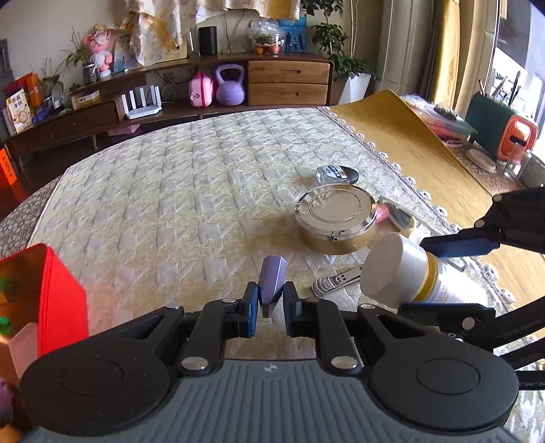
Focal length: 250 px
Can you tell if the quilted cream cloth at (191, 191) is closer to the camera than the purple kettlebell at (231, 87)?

Yes

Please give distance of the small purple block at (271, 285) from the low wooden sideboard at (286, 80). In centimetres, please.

Estimated: 151.1cm.

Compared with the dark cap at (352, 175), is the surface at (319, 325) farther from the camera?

No

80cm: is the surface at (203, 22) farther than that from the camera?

Yes

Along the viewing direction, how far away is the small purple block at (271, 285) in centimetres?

About 14.8cm from the camera.

